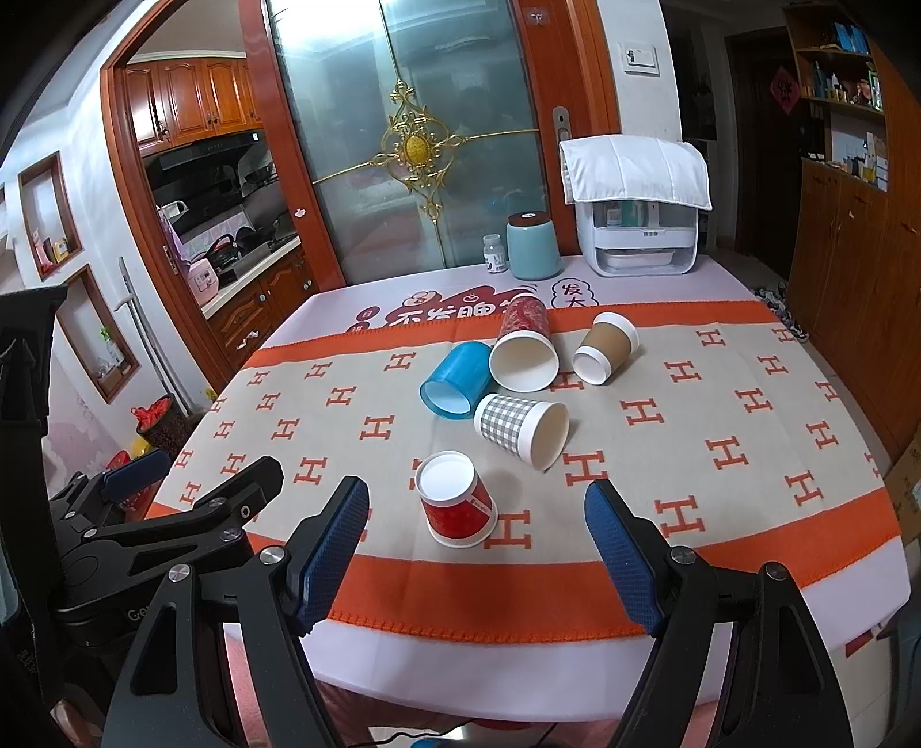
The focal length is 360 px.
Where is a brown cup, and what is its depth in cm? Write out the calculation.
Pixel: (612, 339)
Edge pixels: (588, 333), (621, 365)
Apparent size = √((621 - 588)² + (365 - 333)²) = 46 px
Physical size ≈ 6.2 cm
Distance = focal length × physical size / apparent size = 360 × 6.2 / 46 = 48.5 cm
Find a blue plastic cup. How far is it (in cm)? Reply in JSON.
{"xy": [455, 388], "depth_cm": 43.7}
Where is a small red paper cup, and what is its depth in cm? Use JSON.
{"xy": [461, 512], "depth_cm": 30.5}
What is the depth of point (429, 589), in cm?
30.6
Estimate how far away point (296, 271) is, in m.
1.993
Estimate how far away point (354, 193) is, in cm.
83.3
